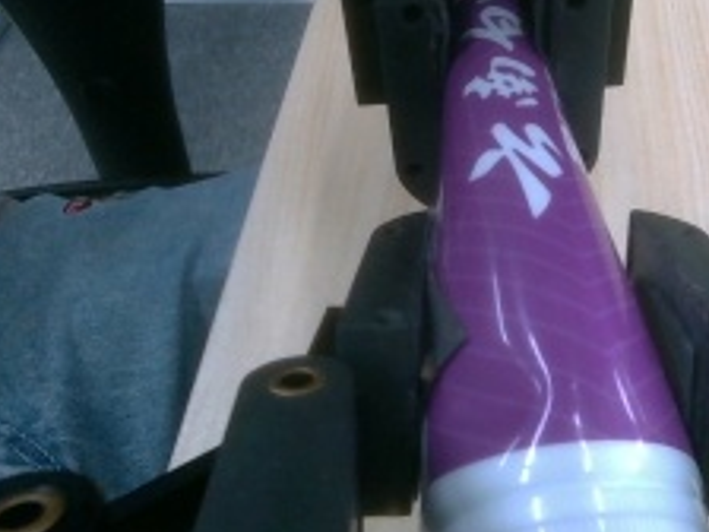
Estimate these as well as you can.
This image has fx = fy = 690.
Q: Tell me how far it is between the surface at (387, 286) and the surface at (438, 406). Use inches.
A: 0.6 in
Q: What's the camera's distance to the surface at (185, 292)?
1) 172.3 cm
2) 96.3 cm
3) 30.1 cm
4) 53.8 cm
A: 3)
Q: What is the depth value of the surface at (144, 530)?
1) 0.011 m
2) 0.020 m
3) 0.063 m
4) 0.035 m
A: 3)
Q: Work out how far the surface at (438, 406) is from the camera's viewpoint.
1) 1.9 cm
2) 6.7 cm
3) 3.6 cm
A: 2)
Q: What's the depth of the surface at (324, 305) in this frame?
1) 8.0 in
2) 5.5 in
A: 1)
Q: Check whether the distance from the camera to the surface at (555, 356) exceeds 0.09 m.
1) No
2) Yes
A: 1)
